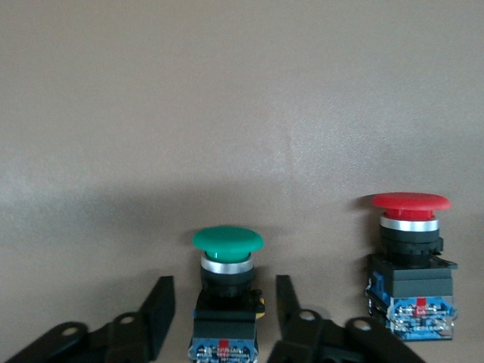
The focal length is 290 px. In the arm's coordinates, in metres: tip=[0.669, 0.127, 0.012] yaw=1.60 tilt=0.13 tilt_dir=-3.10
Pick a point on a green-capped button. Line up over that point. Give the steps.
Green-capped button: at (227, 240)
Where the gripper would land: (224, 289)
Offset right in the image ≈ 0.002 m
Offset up in the image ≈ 0.029 m
Image right, in the arm's axes = (cos(yaw), sin(yaw)) = (cos(1.60), sin(1.60)) = (-0.029, 1.000)
Image up, in the arm's axes = (-sin(yaw), cos(yaw)) = (-1.000, -0.029)
Move = offset right * image right + offset up * image up = 0.002 * (-0.029, 1.000) + 0.029 * (-1.000, -0.029) = (-0.029, 0.001) m
Goal = tip + move = (0.669, 0.127) + (-0.029, 0.001) = (0.640, 0.128) m
Length of the move = sqrt((-0.029)^2 + 0.001^2) = 0.029 m
Lined up before the move (within 0.02 m)? 0.029 >= 0.02, so no
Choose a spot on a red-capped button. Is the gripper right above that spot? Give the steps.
Red-capped button: at (411, 202)
Where the gripper would land: (224, 289)
Offset right in the image ≈ 0.100 m
Offset up in the image ≈ 0.048 m
Image right, in the arm's axes = (cos(yaw), sin(yaw)) = (cos(1.60), sin(1.60)) = (-0.029, 1.000)
Image up, in the arm's axes = (-sin(yaw), cos(yaw)) = (-1.000, -0.029)
Move = offset right * image right + offset up * image up = 0.100 * (-0.029, 1.000) + 0.048 * (-1.000, -0.029) = (-0.051, 0.099) m
Goal = tip + move = (0.669, 0.127) + (-0.051, 0.099) = (0.618, 0.226) m
Length of the move = sqrt((-0.051)^2 + 0.099^2) = 0.111 m
Lined up (within 0.02 m)? 0.111 >= 0.02, so no
